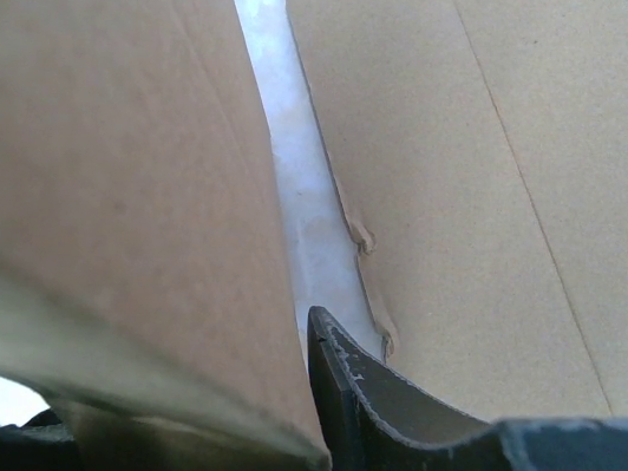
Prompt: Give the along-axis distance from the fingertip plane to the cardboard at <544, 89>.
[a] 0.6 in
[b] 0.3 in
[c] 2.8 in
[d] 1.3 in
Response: [c]

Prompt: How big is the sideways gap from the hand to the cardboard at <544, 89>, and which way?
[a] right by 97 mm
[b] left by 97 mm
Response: [a]

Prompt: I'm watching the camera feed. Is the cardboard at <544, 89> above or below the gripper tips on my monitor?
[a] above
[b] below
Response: [a]

